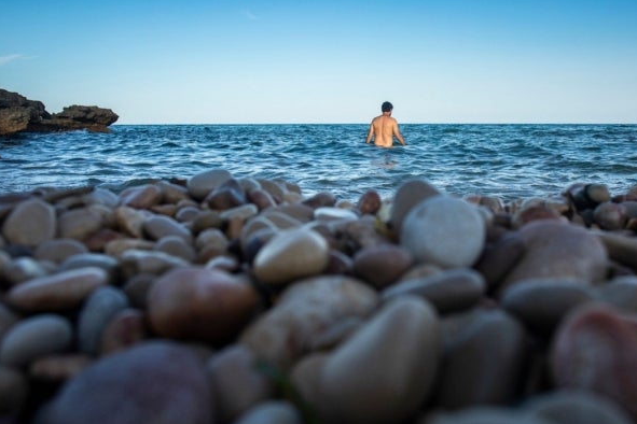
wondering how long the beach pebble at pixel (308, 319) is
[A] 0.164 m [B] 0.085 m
B
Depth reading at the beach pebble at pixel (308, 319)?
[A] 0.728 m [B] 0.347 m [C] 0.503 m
B
